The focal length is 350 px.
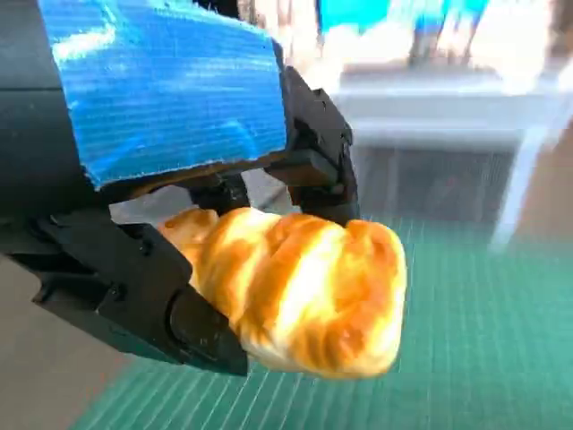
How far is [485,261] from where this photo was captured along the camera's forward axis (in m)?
0.275

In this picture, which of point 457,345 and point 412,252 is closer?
point 457,345

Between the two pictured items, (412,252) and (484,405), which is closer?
(484,405)

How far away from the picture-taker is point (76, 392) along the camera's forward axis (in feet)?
0.648

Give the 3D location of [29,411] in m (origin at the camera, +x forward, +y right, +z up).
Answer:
(0.190, -0.140, -0.106)

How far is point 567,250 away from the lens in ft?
0.916

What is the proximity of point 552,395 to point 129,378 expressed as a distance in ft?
0.749

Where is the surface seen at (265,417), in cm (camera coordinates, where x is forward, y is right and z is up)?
(17.6, -1.0, -10.2)

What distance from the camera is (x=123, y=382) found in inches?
7.93

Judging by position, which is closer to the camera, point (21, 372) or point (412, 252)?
point (21, 372)

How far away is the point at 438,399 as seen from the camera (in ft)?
0.585

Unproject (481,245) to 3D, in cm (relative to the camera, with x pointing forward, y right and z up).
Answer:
(29.5, 16.5, -2.4)

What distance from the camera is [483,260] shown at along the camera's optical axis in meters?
0.276

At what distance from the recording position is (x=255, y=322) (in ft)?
0.330

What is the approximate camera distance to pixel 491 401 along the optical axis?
0.576 ft

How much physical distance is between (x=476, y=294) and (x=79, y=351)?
26.8 cm

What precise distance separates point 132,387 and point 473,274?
0.243 m

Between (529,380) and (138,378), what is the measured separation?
216 millimetres

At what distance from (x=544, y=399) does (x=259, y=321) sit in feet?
0.552

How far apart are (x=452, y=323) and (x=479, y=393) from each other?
48 mm

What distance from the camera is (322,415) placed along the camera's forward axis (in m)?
0.176
